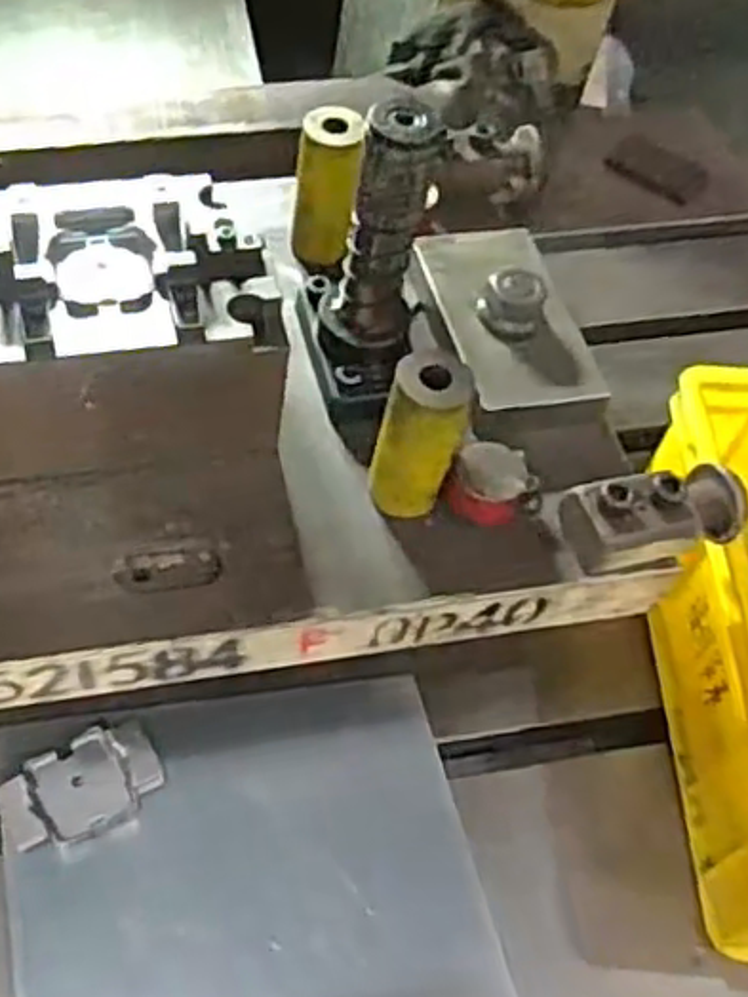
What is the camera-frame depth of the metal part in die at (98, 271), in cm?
57.2
